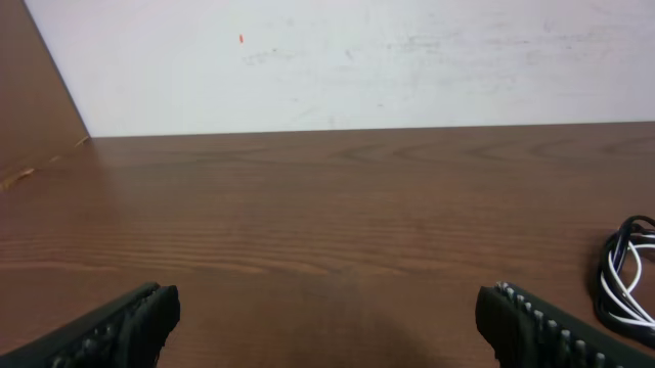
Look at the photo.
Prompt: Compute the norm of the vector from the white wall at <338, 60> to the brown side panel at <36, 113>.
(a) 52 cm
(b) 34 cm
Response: (a)

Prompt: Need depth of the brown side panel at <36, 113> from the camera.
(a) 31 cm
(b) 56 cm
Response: (b)

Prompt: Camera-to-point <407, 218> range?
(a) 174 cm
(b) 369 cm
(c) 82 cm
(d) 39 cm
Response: (d)

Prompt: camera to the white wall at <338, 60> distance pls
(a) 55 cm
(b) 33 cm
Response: (a)

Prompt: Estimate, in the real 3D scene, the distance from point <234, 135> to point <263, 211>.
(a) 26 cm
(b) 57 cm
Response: (a)

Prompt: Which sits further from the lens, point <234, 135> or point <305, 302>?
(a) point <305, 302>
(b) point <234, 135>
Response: (b)

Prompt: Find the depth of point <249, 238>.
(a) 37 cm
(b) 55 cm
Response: (a)

